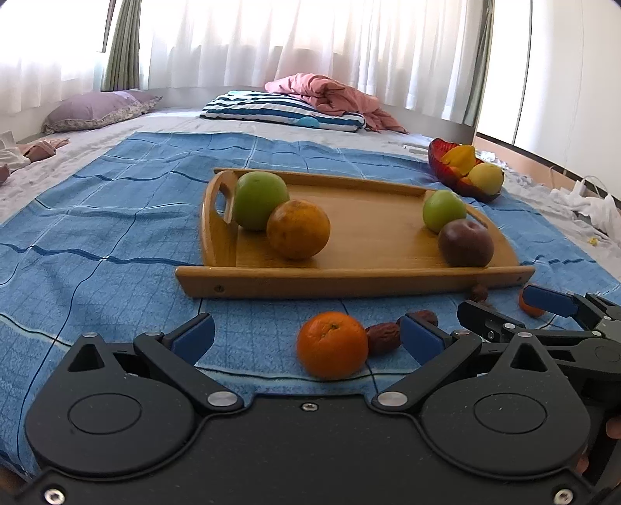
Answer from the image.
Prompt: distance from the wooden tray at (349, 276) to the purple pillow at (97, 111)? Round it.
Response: 129 centimetres

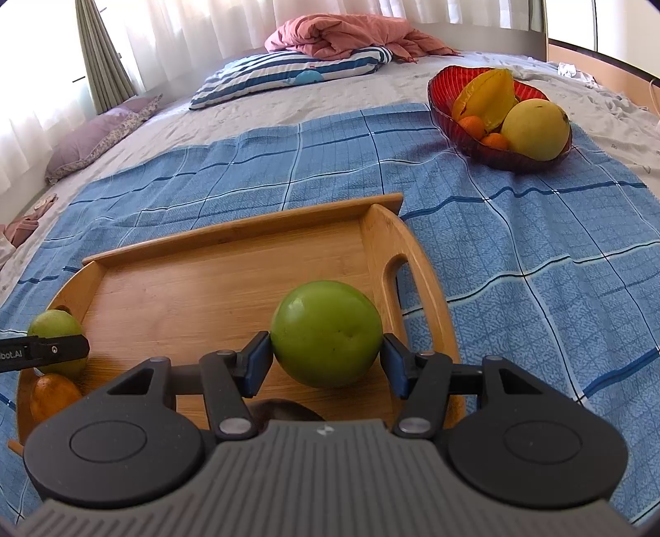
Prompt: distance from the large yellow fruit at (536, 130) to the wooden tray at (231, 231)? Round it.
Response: 35 centimetres

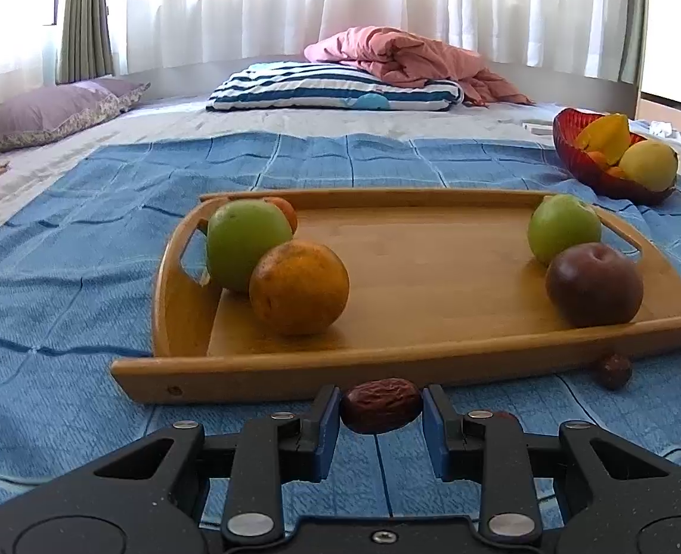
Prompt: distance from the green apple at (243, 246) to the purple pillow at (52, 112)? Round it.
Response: 121 centimetres

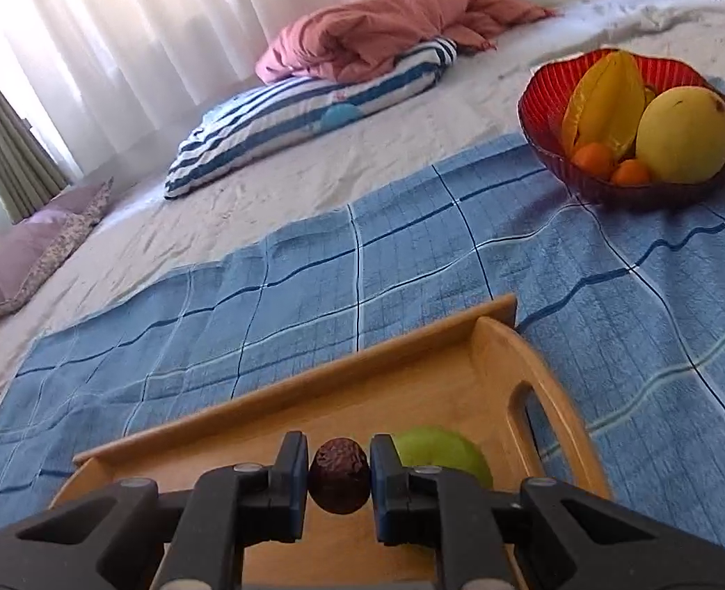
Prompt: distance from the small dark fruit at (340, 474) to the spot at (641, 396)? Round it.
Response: 20 centimetres

